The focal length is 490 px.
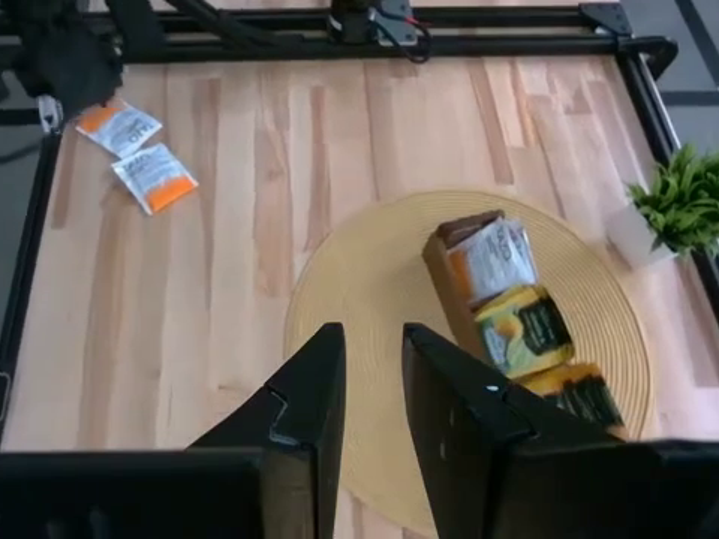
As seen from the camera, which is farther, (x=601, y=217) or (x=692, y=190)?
(x=601, y=217)

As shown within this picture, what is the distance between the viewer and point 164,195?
0.538 meters

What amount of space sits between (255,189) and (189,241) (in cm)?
9.6

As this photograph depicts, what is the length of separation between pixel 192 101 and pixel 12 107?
141.4 cm

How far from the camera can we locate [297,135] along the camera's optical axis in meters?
0.590

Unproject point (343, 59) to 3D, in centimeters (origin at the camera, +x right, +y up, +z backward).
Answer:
(-2.2, 28.1, -64.5)

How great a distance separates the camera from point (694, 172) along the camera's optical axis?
0.452 metres

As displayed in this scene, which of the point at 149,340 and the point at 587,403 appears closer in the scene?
the point at 587,403

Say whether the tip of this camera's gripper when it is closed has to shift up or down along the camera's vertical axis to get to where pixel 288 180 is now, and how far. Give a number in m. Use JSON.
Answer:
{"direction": "up", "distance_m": 0.121}

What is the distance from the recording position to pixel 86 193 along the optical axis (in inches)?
21.10

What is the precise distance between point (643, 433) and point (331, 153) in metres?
0.440

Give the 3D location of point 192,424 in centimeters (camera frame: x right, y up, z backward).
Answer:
(-15.7, -14.5, -45.0)

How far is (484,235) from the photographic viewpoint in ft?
1.540

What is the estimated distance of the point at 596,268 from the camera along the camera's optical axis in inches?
21.57

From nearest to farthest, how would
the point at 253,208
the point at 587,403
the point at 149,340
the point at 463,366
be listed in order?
the point at 463,366 → the point at 587,403 → the point at 149,340 → the point at 253,208

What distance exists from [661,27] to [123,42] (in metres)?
2.183

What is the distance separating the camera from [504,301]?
17.56 inches

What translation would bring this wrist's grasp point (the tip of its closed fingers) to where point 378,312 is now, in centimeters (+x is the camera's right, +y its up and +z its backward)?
(1.3, -2.7, -39.8)

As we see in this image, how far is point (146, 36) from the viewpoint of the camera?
1.545ft

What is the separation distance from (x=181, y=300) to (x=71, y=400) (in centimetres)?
13.8

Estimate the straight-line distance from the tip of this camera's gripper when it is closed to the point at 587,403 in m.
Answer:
0.364

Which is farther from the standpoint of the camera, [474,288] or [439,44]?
[439,44]

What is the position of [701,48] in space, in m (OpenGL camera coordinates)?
(1.323, 0.856, -1.923)

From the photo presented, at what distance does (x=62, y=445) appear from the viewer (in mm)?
433

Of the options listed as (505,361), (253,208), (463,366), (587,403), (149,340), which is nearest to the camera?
(463,366)

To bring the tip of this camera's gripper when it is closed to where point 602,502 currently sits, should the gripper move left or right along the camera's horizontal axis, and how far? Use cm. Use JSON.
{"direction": "right", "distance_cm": 1.7}

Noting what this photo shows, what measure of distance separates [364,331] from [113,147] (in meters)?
0.367
